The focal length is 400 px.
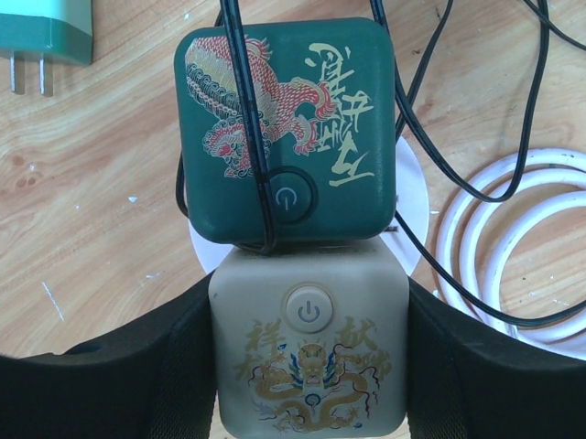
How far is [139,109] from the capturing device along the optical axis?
0.190 m

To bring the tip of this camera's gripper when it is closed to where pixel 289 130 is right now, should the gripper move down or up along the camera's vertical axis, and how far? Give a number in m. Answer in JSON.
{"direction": "up", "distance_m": 0.043}

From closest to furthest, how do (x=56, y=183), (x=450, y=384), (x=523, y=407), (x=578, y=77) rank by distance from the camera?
1. (x=523, y=407)
2. (x=450, y=384)
3. (x=578, y=77)
4. (x=56, y=183)

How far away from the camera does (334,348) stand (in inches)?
4.15

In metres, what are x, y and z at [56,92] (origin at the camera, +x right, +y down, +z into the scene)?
(-0.112, -0.060, 0.192)

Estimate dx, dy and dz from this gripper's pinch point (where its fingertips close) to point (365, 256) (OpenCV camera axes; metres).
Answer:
(0.013, -0.010, -0.041)

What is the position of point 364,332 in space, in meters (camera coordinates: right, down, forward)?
(0.019, 0.030, 0.105)

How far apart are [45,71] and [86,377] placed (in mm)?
167

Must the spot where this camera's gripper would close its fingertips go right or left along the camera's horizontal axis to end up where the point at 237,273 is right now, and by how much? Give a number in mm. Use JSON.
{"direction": "left", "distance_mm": 22}

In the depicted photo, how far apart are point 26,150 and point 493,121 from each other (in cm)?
22.4

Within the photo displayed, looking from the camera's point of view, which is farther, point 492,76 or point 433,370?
point 492,76

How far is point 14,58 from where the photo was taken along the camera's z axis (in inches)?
6.88

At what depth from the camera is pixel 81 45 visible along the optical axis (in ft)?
0.580

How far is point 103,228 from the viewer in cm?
20.2

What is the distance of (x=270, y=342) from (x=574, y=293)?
0.168m

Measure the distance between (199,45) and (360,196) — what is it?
0.056 meters

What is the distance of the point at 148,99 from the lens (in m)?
0.189

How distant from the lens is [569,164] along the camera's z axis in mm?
174

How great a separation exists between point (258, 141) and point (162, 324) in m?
0.049

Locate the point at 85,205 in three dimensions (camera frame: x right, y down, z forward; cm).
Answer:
(-10.2, -0.7, 20.1)

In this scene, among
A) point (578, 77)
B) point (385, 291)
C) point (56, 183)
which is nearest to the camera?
point (385, 291)

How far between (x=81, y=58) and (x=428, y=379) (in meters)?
0.189

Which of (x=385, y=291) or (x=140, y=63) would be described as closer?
(x=385, y=291)

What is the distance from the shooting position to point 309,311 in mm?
105

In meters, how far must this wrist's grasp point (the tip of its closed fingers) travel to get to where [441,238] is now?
0.075

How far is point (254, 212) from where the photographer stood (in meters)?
0.107

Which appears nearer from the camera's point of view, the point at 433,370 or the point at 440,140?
the point at 433,370
